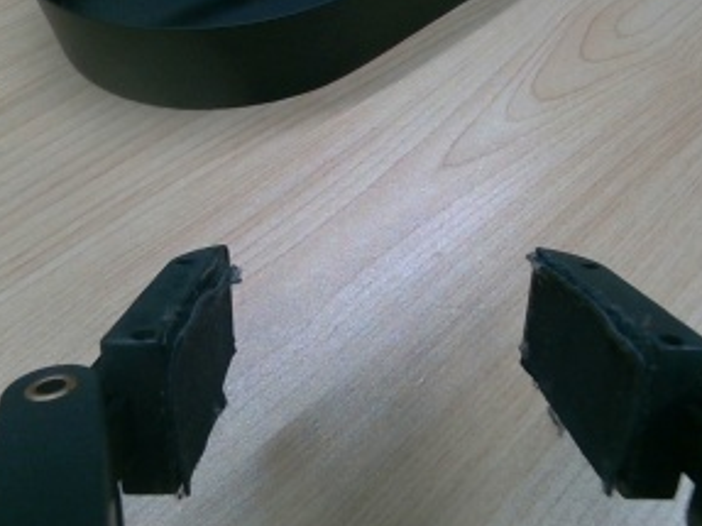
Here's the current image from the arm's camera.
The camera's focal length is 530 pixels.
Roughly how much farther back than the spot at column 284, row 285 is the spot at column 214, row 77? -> approximately 0.030 m
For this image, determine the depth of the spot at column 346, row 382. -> approximately 0.127 m
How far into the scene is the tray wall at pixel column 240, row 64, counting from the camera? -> approximately 0.170 m
